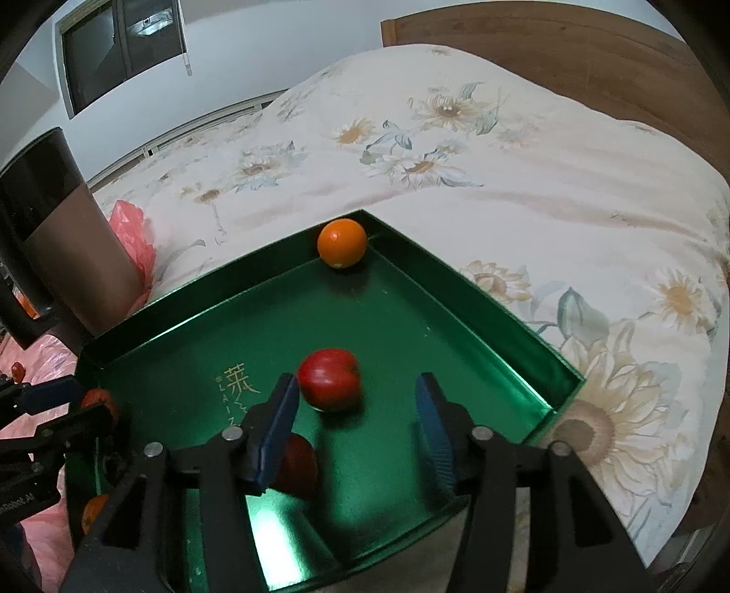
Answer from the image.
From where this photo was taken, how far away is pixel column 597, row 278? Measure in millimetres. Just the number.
167
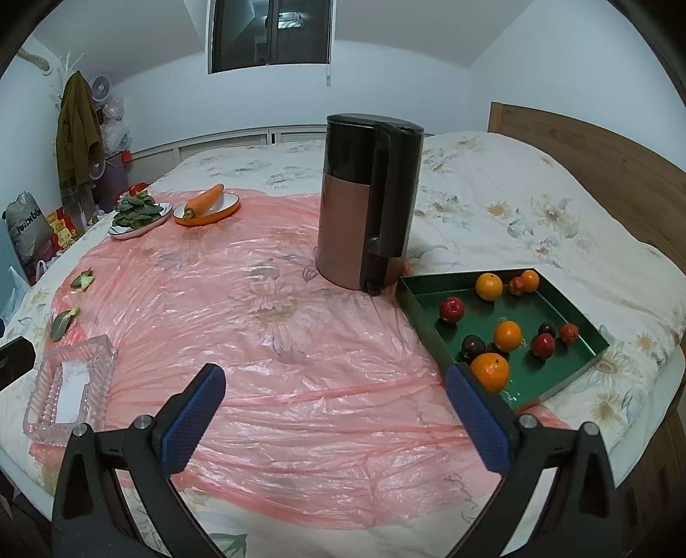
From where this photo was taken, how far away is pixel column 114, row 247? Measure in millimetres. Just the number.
438
